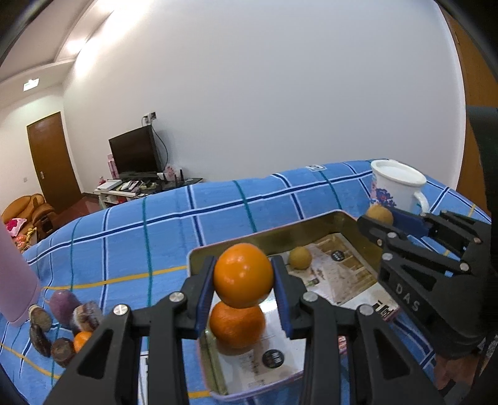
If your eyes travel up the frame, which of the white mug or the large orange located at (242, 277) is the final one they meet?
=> the white mug
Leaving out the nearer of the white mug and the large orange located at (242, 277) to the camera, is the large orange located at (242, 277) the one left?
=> no
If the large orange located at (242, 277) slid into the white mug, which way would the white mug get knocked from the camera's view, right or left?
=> right
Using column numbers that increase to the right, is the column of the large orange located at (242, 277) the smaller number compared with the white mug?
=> yes
